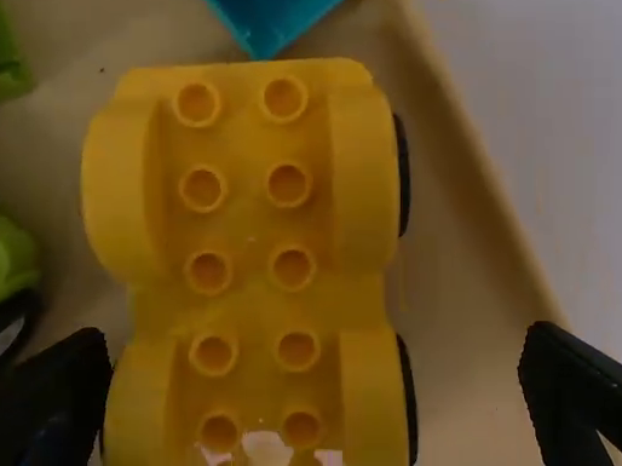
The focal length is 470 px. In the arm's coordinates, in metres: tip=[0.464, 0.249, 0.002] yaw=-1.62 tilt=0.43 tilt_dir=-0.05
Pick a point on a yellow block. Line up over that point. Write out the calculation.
Yellow block: pixel (243, 187)
Where the gripper would land: (316, 351)
Error right in the image: about -0.012 m
Error up in the image: about 0.033 m
Image right, in the arm's axes = (cos(yaw), sin(yaw)) = (cos(-1.62), sin(-1.62)) = (-0.049, -0.999)
Image up, in the arm's axes = (-sin(yaw), cos(yaw)) = (0.999, -0.049)
Move = error right * image right + error up * image up = -0.012 * (-0.049, -0.999) + 0.033 * (0.999, -0.049) = (0.034, 0.010) m
New position = tip + move = (0.464, 0.249) + (0.034, 0.010) = (0.498, 0.259) m
Distance to move = sqrt(0.034^2 + 0.010^2) = 0.035 m
Already lined up (within 0.02 m)? 0.035 >= 0.02, so no
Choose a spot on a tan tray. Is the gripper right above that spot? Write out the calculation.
Tan tray: pixel (101, 6)
Where the gripper would land: (316, 351)
Error right in the image: about -0.052 m
Error up in the image: about 0.077 m
Image right, in the arm's axes = (cos(yaw), sin(yaw)) = (cos(-1.62), sin(-1.62)) = (-0.049, -0.999)
Image up, in the arm's axes = (-sin(yaw), cos(yaw)) = (0.999, -0.049)
Move = error right * image right + error up * image up = -0.052 * (-0.049, -0.999) + 0.077 * (0.999, -0.049) = (0.079, 0.048) m
New position = tip + move = (0.464, 0.249) + (0.079, 0.048) = (0.543, 0.297) m
Distance to move = sqrt(0.079^2 + 0.048^2) = 0.092 m
Lined up (within 0.02 m)? 0.092 >= 0.02, so no
